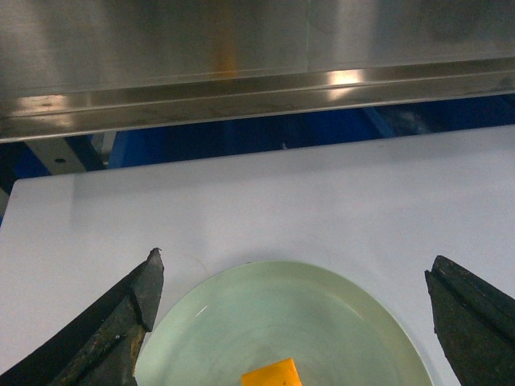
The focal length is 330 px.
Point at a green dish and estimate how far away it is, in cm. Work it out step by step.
Location: (260, 314)
Edges: (159, 323), (397, 323)
Size in pixels = 397 - 159 = 238 px
True size: about 15.1 cm
Depth = focal length * true size / size in pixels = 330 * 15.1 / 238 = 20.9 cm
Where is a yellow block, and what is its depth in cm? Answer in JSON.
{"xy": [282, 373], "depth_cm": 16.3}
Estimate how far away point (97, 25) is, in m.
0.166
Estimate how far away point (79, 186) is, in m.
0.278
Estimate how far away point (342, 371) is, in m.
0.205
